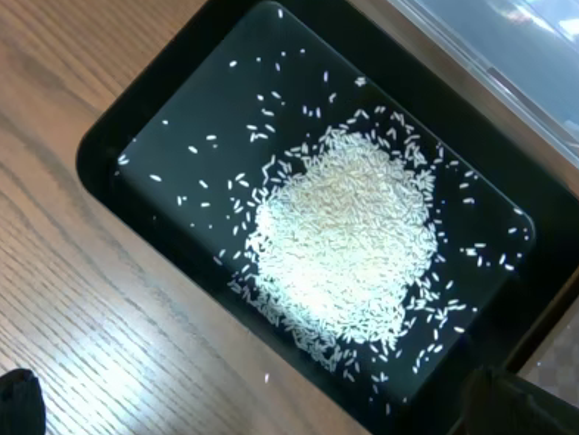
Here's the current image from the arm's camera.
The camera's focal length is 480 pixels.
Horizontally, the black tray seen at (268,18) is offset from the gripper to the right.
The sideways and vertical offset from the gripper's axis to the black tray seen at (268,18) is 1.2 cm to the right and 5.5 cm up.
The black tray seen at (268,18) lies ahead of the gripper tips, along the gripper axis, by 28.1 cm.
